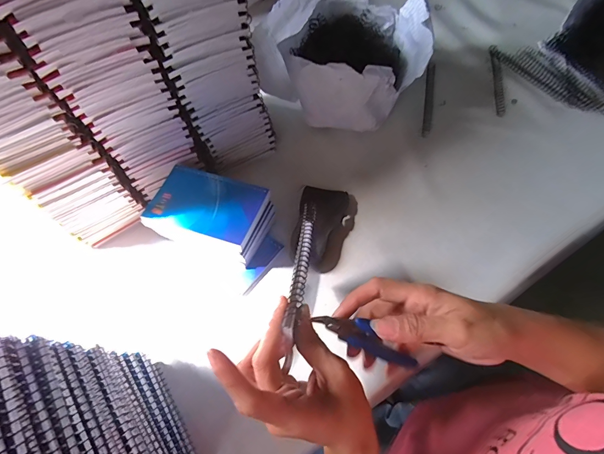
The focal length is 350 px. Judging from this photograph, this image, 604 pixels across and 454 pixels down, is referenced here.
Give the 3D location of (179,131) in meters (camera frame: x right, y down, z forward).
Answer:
(-0.142, -0.112, 0.424)

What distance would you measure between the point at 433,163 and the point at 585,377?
30.0cm

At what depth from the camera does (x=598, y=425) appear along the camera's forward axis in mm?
220

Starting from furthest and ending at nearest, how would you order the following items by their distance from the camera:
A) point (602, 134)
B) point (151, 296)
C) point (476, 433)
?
1. point (602, 134)
2. point (151, 296)
3. point (476, 433)

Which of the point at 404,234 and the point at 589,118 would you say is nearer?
the point at 404,234

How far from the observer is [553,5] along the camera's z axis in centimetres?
60.8

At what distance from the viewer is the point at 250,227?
398mm

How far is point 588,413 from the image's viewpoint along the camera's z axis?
232 millimetres

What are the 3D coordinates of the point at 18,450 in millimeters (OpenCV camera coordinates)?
(-143, 114, 182)

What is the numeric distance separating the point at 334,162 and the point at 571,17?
1.495 feet

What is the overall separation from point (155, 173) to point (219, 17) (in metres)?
0.199

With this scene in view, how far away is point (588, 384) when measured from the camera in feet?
0.855

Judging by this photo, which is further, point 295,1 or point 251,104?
point 295,1

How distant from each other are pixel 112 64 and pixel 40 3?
0.198 feet

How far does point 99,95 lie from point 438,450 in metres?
0.496

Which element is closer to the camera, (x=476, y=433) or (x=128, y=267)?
(x=476, y=433)

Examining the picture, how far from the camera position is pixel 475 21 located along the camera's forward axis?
619mm

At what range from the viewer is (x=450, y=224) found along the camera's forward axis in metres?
0.433

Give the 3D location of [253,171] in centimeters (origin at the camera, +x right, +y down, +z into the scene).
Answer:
(-6.7, -7.8, 50.3)

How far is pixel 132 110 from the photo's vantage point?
0.378 m

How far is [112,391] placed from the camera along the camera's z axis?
0.284 metres

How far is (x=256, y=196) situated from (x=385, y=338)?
238mm

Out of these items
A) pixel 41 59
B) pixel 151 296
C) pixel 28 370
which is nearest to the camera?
pixel 28 370
